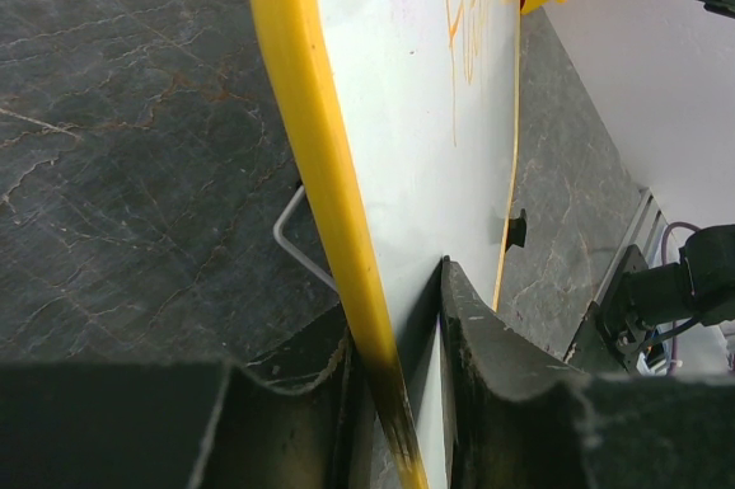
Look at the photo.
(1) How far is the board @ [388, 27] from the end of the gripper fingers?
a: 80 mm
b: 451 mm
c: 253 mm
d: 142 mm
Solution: a
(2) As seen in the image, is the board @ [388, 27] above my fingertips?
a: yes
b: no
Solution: a
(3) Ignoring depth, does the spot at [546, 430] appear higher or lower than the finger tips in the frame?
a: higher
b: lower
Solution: b
